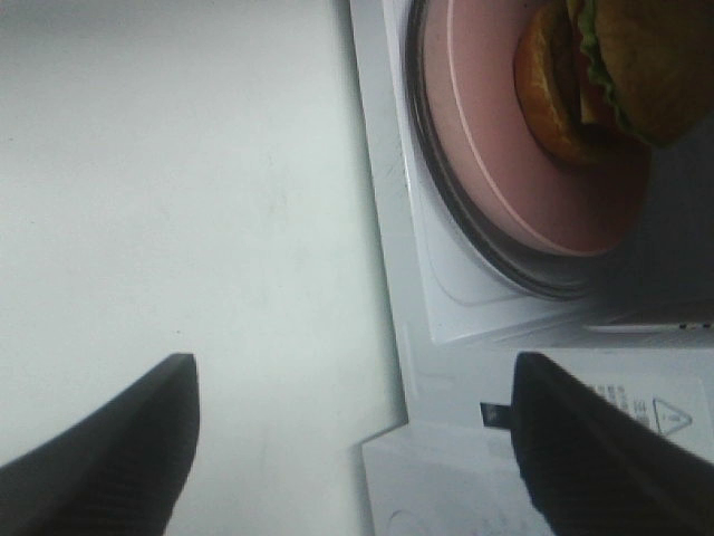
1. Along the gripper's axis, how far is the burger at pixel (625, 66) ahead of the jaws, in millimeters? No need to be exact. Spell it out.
two hundred six millimetres
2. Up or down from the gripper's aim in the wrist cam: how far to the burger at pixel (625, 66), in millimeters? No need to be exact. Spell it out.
fifty-five millimetres up
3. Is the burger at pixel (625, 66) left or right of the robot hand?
right
